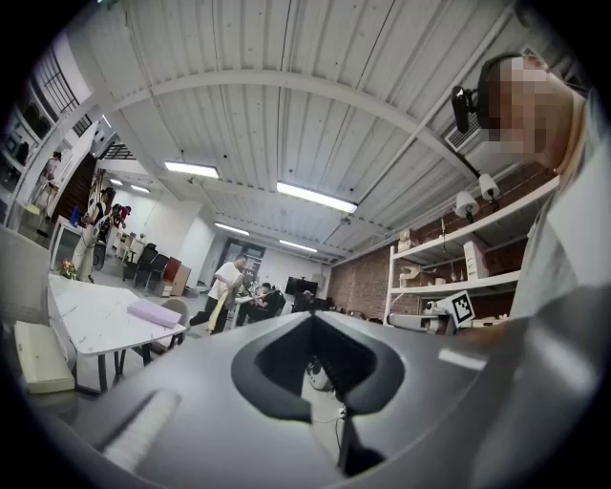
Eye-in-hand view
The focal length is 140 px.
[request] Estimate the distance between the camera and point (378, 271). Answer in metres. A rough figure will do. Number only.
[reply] 3.0
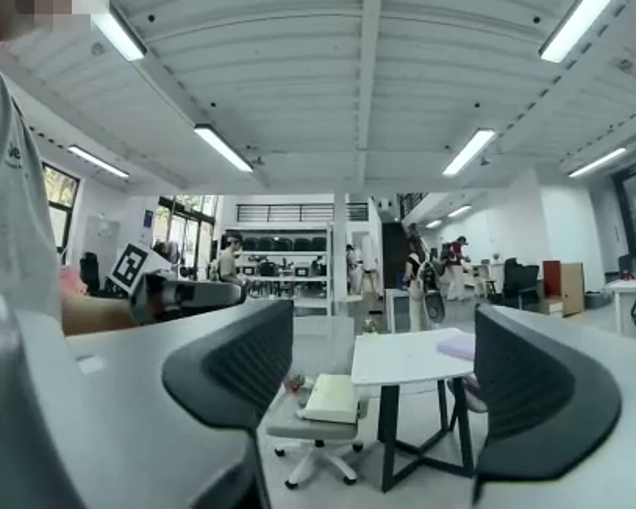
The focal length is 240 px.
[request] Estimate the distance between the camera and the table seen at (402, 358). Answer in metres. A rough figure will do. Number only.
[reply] 1.2
